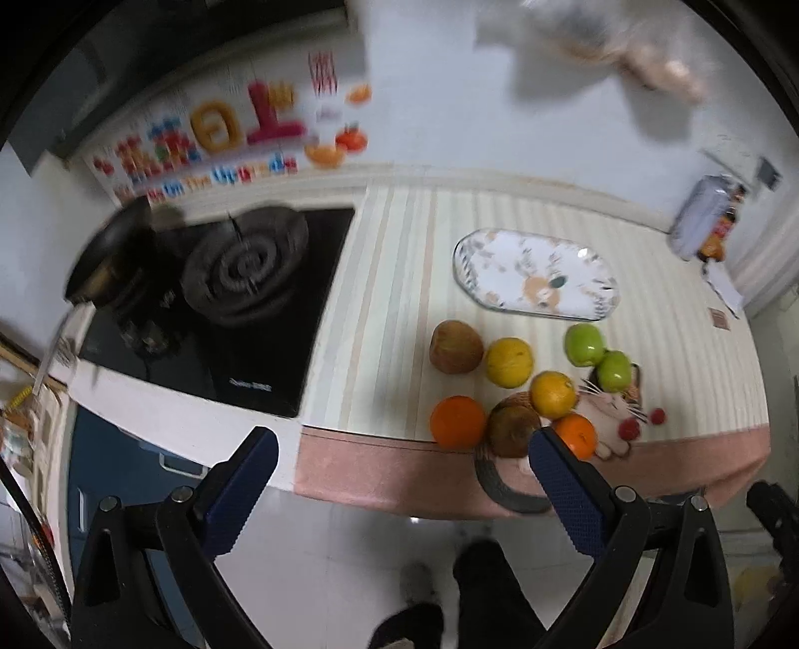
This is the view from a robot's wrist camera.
Looking at the picture, what's the actual width of the brown fruit at [456, 345]? A rough figure will do.
Answer:
7 centimetres
Looking at this photo, what's the depth of the lemon at [509, 359]? A rough figure will do.
Answer:
34 centimetres
Camera-wise, the brown fruit at [456, 345] or the black gas stove, which is closer?
Answer:
the brown fruit
What is the true 3D distance from the green apple at [584, 345] to the lemon at [509, 359]? A rough figure will do.
Answer:
12 centimetres
